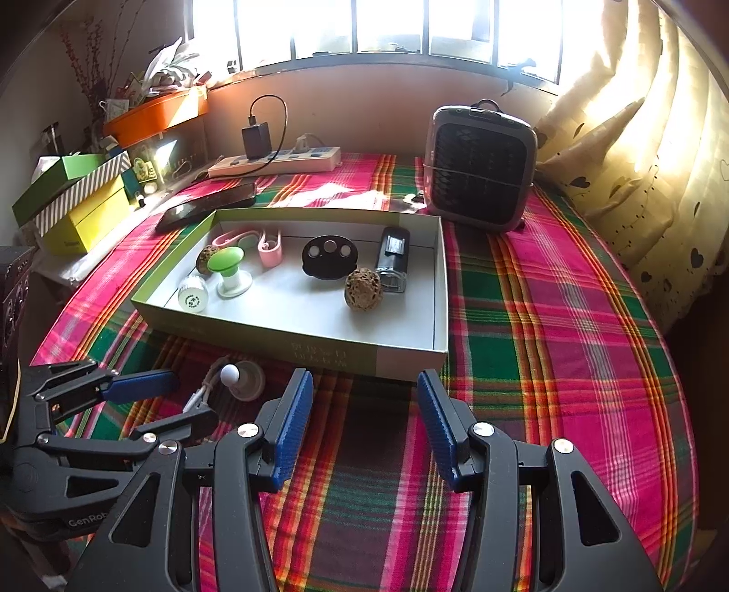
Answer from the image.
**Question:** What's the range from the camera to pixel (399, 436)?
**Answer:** 5.7 inches

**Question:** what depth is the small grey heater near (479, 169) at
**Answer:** 9.5 inches

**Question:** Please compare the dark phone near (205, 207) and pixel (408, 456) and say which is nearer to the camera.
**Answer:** pixel (408, 456)

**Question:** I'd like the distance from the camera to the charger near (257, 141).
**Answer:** 16.4 inches

